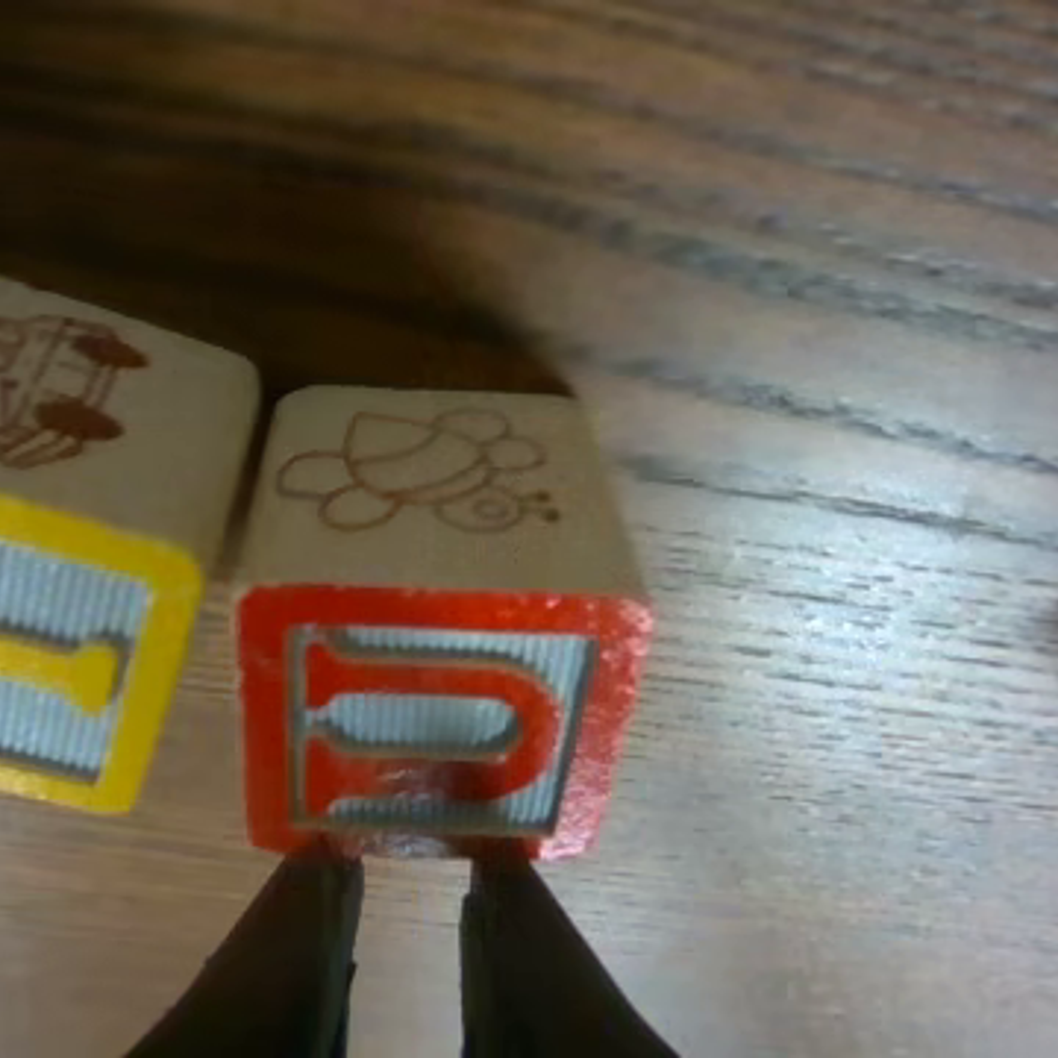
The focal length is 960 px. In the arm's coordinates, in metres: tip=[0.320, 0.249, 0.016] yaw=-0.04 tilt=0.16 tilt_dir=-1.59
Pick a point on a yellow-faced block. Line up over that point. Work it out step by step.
Yellow-faced block: pixel (4, 559)
Going straight down, the gripper lands at: (402, 702)
Offset right in the picture ≈ -0.028 m
Offset up in the picture ≈ 0.043 m
Picture right, in the arm's axes = (cos(yaw), sin(yaw)) = (cos(-0.04), sin(-0.04)) = (0.999, -0.040)
Picture up, in the arm's axes = (-sin(yaw), cos(yaw)) = (0.040, 0.999)
Move = offset right × picture right + offset up × picture up = -0.028 × (0.999, -0.040) + 0.043 × (0.040, 0.999) = (-0.026, 0.044) m
Goal = tip + move = (0.320, 0.249) + (-0.026, 0.044) = (0.294, 0.293) m
Distance to move = √((-0.026)² + 0.044²) = 0.051 m
Lined up before the move (within 0.02 m)? 0.051 ≥ 0.02, so no
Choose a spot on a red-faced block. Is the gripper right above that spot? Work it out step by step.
Red-faced block: pixel (442, 721)
Going straight down, the gripper lands at: (402, 702)
Offset right in the picture ≈ 0.003 m
Offset up in the picture ≈ 0.027 m
Picture right, in the arm's axes = (cos(yaw), sin(yaw)) = (cos(-0.04), sin(-0.04)) = (0.999, -0.040)
Picture up, in the arm's axes = (-sin(yaw), cos(yaw)) = (0.040, 0.999)
Move = offset right × picture right + offset up × picture up = 0.003 × (0.999, -0.040) + 0.027 × (0.040, 0.999) = (0.004, 0.027) m
Goal = tip + move = (0.320, 0.249) + (0.004, 0.027) = (0.324, 0.276) m
Distance to move = √(0.004² + 0.027²) = 0.027 m
Lined up (within 0.02 m)? 0.027 ≥ 0.02, so no
